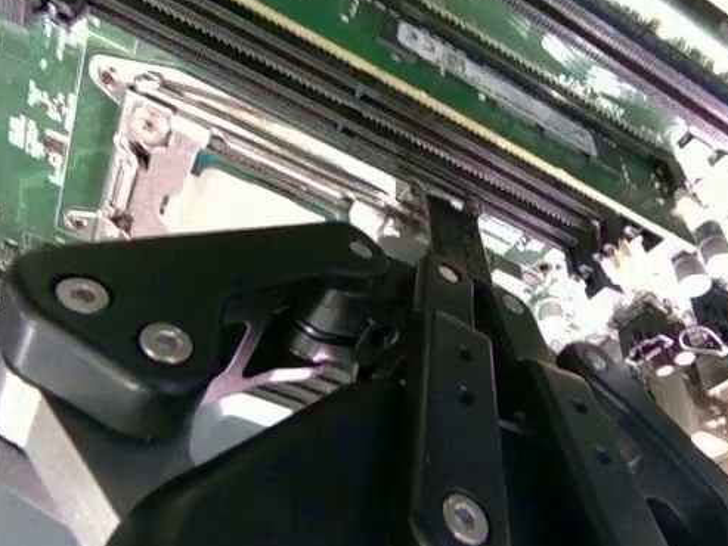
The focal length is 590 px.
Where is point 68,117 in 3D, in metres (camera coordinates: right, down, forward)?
(-0.076, -0.040, 0.153)

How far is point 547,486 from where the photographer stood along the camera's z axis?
8.1 centimetres

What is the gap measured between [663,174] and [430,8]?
66mm

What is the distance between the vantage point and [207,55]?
0.131 metres

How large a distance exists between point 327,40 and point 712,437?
0.165 m

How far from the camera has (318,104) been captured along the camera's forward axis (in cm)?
13.7

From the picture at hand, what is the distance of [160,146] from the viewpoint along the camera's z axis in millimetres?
149

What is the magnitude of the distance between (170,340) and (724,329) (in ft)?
0.494

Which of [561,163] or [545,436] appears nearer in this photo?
[545,436]

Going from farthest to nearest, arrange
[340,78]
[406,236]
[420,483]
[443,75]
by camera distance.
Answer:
1. [406,236]
2. [340,78]
3. [443,75]
4. [420,483]

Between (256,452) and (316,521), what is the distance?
11mm

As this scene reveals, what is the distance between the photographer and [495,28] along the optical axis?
122mm

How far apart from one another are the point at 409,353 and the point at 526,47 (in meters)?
0.075

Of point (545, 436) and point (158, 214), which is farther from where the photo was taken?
point (158, 214)

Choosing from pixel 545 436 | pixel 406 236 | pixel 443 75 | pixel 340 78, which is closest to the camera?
pixel 545 436

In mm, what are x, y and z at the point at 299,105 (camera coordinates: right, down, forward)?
(-15, -39, 138)

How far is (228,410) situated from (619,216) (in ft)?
0.545

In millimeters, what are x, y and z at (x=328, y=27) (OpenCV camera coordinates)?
(-6, -41, 98)

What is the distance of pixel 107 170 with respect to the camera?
6.49 inches

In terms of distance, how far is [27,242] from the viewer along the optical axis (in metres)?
0.191

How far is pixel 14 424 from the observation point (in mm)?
76

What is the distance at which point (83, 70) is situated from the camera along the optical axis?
0.469 ft

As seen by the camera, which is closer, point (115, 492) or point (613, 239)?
point (115, 492)
